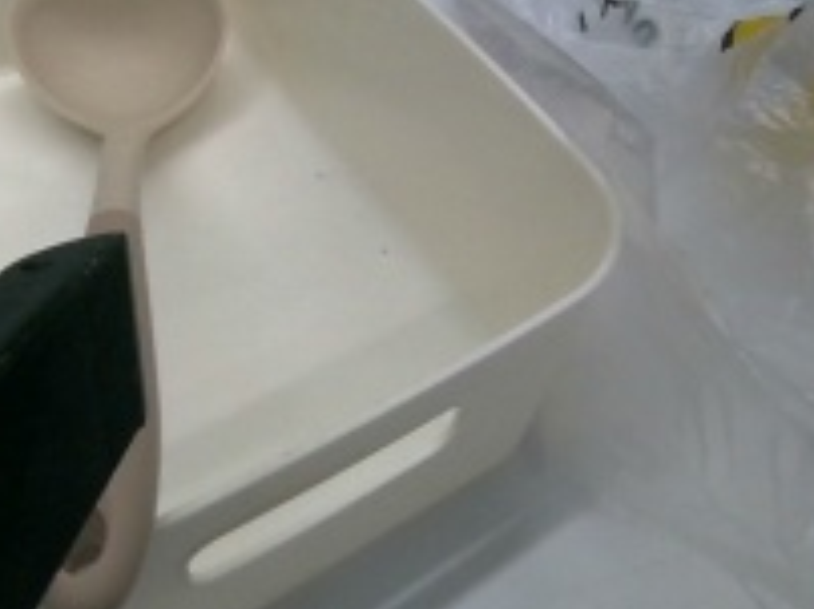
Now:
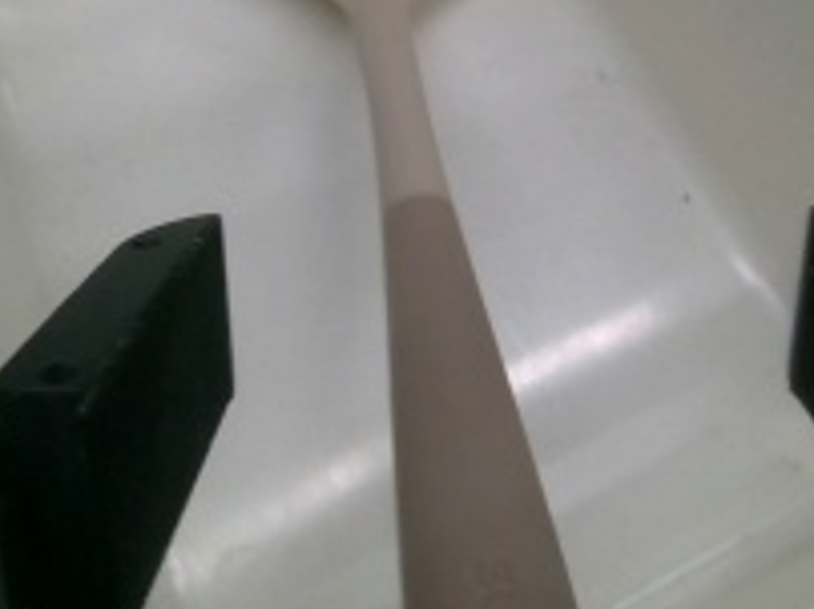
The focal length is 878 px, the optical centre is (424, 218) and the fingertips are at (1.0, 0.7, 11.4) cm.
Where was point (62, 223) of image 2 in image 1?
out of view
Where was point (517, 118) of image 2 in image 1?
[252, 208]
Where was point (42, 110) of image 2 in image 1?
out of view
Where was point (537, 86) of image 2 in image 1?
[268, 185]
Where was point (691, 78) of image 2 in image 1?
[378, 165]
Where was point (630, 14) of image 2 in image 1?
[336, 129]
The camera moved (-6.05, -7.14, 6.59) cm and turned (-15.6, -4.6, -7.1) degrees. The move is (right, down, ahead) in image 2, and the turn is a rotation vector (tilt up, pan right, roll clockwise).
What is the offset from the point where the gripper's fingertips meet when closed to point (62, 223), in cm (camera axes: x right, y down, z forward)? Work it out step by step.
Same point in image 1: out of view, so can't triangulate
Depth: about 23.0 cm
Right of the camera = (x - centre x) * depth / focal length = (62 - 424) * 23.0 / 878 = -9.5 cm
Down from the camera = (y - centre y) * depth / focal length = (223 - 218) * 23.0 / 878 = 0.1 cm
Offset = (right, down, depth) - fingertips = (-9.5, 0.1, 23.0) - (1.0, 0.7, 11.4) = (-10.5, -0.6, 11.6) cm
Between the fingers? no
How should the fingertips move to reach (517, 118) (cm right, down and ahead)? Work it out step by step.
Same point in image 1: (252, 208)
Lens distortion: small
Corrected for the turn = (252, 208) rotated by (15.6, 4.6, 7.1) degrees = (336, -54)
Parallax in x = 336 - 517 = -181 px
Pixels from centre = 336 - 424 = -88 px
Depth = (focal length * move right - pixels from centre * move ahead) / parallax = (878 * (-6.05) - (-88) * 6.59) / (-181) = (-5311.9 - (-579.92)) / (-181) = -4731.98 / (-181) = 26.1 cm
Right of the camera = (x - centre x) * depth / focal length = (517 - 424) * 26.1 / 878 = 2.8 cm
Down from the camera = (y - centre y) * depth / focal length = (118 - 218) * 26.1 / 878 = -3.0 cm
Offset = (right, down, depth) - fingertips = (2.8, -3.0, 26.1) - (1.0, 0.7, 11.4) = (1.8, -3.7, 14.7) cm
Between the fingers? no
